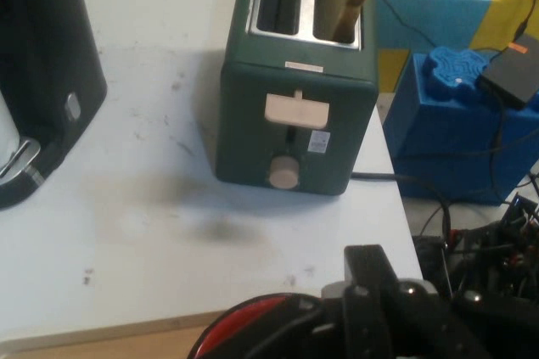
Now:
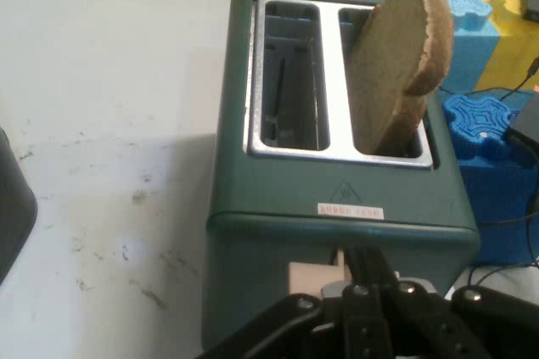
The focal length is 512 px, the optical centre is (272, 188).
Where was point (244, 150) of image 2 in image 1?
[246, 31]
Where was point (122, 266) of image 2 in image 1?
[164, 128]
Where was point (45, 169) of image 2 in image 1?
[111, 63]
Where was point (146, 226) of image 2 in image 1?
[180, 105]
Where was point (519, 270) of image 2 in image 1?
[491, 208]
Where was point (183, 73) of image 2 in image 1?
[211, 5]
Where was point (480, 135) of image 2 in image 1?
[456, 80]
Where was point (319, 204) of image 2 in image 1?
[286, 62]
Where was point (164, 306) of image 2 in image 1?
[191, 153]
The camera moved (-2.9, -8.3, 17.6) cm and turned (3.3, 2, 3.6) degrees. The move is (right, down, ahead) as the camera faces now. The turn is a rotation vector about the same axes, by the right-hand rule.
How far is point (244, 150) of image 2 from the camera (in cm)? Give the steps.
Same point in image 1: (246, 31)
Lens distortion: small
Without the rotation = (246, 31) rotated by (-3.3, -2, -3.6) degrees = (220, 65)
Parallax in y = 65 − 150 = -85 px
Pixels from centre = 65 − 188 = -123 px
Depth = (focal length × move down − pixels from centre × move ahead) / parallax = (512 × (-8.3) − (-123) × 17.6) / (-85) = (-4249.6 − (-2164.8)) / (-85) = -2084.8 / (-85) = 24.5 cm
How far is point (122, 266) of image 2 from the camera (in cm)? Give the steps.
Same point in image 1: (164, 128)
Lens distortion: small
Without the rotation = (164, 128) rotated by (-3.3, -2, -3.6) degrees = (143, 165)
Parallax in y = 165 − 266 = -101 px
Pixels from centre = 165 − 188 = -23 px
Depth = (focal length × move down − pixels from centre × move ahead) / parallax = (512 × (-8.3) − (-23) × 17.6) / (-101) = (-4249.6 − (-404.8)) / (-101) = -3844.8 / (-101) = 38.1 cm
